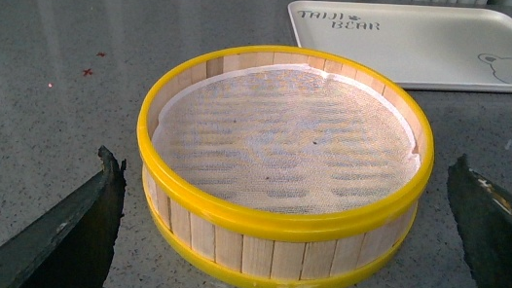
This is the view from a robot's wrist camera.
Centering the tool tip on the basket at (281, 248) calls for a sideways translation of 1.0 centimetres to the right.
Counting only the direction the gripper points, the basket is ahead of the jaw tips by 6.6 centimetres.
Going by the hand-eye camera, the hand must shift toward the basket down.
